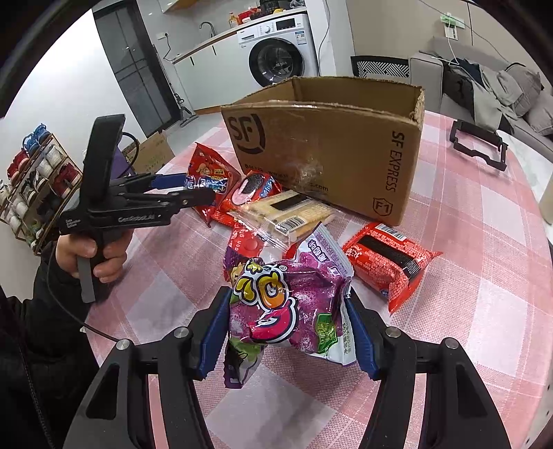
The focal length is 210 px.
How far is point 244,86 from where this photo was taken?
67.65 inches

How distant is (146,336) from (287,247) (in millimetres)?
177

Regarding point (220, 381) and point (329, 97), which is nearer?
point (220, 381)

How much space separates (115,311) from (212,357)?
23.1 centimetres

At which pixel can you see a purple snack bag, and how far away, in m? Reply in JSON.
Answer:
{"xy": [293, 303], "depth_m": 0.099}

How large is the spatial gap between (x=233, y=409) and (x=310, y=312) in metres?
0.114

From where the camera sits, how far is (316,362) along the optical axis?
5.36 inches

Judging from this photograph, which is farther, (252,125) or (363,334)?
(252,125)

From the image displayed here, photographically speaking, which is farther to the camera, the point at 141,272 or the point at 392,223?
the point at 141,272

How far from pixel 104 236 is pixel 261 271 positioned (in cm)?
18.4

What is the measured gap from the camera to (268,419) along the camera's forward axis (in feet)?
0.373

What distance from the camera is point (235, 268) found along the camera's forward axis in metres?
0.114

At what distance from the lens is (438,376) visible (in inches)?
1.99

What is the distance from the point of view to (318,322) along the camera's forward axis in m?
0.095

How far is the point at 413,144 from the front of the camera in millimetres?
113

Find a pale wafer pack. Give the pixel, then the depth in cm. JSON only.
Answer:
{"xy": [287, 210], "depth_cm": 18.1}

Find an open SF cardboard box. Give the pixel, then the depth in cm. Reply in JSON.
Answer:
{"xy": [328, 144], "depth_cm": 16.0}

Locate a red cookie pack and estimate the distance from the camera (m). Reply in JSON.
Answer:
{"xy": [252, 190], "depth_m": 0.212}

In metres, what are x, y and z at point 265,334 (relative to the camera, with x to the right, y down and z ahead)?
(-0.010, 0.044, 0.090)

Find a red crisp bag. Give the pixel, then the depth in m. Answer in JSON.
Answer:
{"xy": [207, 173], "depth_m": 0.215}

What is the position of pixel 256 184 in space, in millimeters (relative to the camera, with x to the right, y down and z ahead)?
(-31, -56, 216)

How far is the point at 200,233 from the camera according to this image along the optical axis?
0.783ft
